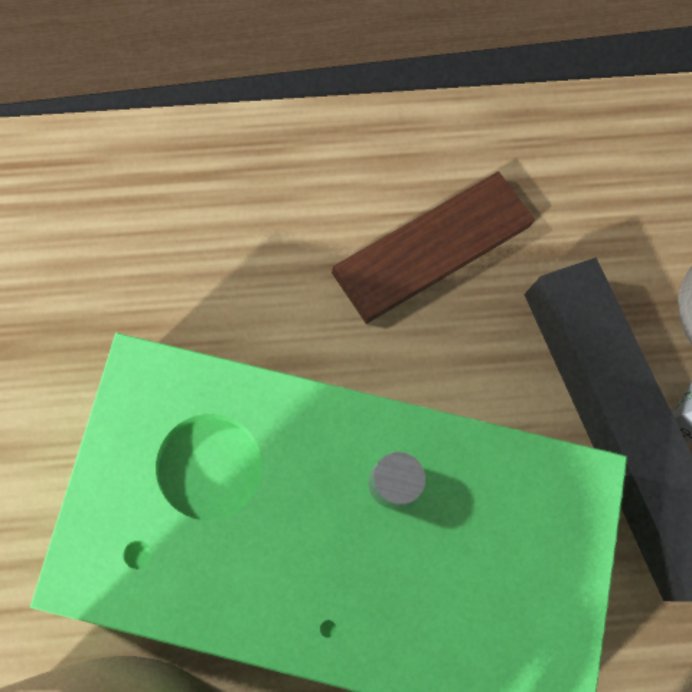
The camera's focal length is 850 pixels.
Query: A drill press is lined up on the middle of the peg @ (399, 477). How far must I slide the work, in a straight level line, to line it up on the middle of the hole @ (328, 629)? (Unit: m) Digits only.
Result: 0.05
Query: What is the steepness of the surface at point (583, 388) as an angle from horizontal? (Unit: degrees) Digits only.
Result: 89
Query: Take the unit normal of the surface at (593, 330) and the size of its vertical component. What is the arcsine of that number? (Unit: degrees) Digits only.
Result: 90
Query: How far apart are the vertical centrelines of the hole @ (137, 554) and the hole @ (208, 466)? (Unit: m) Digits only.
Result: 0.03
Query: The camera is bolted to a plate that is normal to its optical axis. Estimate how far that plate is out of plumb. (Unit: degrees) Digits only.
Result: 73
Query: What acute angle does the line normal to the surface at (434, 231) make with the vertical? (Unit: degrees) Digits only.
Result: 0
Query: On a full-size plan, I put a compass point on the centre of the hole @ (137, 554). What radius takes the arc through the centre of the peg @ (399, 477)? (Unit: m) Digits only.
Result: 0.08
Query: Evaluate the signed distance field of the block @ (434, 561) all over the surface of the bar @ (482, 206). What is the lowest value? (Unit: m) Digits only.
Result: 0.04
